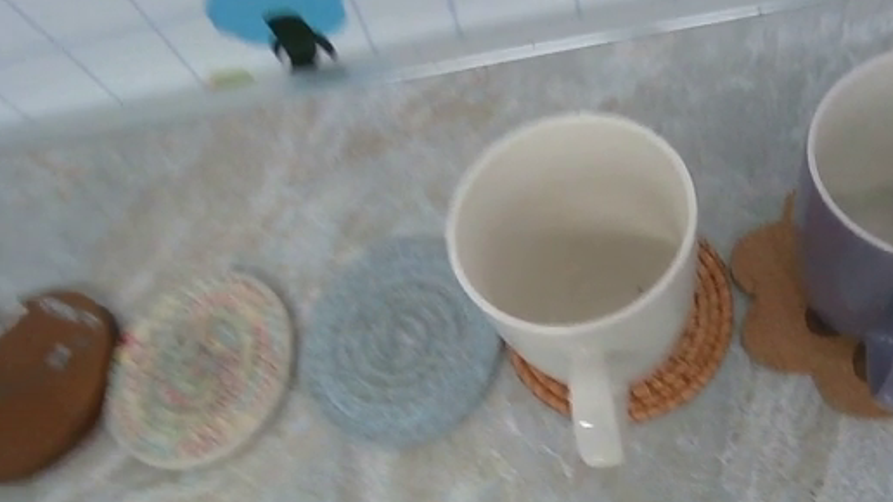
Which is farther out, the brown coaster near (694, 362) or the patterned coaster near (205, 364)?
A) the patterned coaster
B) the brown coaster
A
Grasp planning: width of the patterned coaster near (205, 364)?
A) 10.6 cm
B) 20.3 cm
A
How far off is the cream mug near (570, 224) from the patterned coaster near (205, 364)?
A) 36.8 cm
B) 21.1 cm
B
